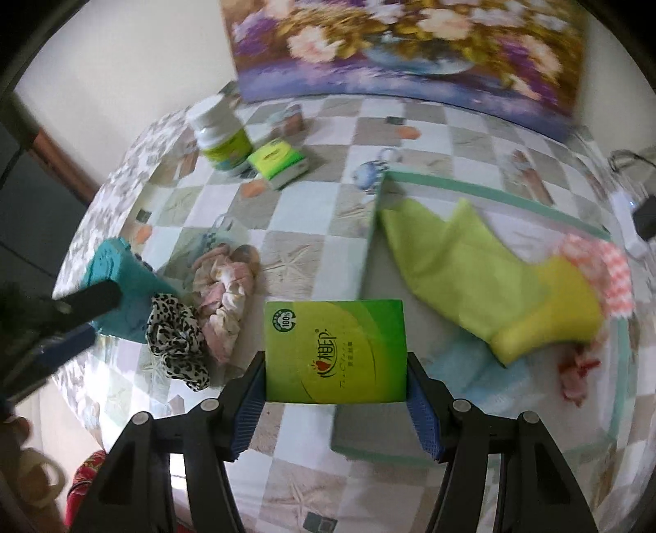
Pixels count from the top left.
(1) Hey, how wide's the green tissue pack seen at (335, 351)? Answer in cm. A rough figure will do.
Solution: About 6 cm.
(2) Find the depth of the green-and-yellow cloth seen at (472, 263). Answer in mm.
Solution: About 169 mm.
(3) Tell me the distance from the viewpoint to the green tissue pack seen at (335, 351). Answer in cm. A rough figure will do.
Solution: About 11 cm.
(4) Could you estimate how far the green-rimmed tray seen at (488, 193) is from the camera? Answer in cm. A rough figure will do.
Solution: About 19 cm.
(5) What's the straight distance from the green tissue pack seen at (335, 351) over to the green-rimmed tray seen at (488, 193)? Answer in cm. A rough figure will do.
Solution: About 21 cm.
